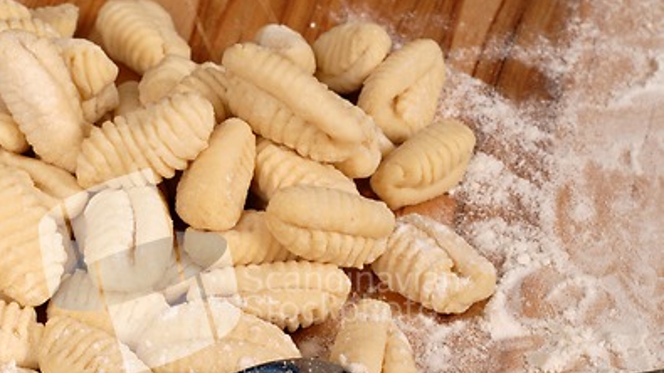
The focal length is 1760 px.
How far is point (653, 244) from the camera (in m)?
0.46
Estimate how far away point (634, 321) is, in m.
0.44
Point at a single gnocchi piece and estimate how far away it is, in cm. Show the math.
Pixel: (209, 343)
Opposite edges: (137, 350), (289, 338)
Span in pixels = sqrt((289 - 137)^2 + (350 - 338)^2) = 152 px
True span: about 3.7 cm
Depth = focal length * true span / span in pixels = 1760 * 3.7 / 152 = 42.8 cm
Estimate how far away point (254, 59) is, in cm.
44.3
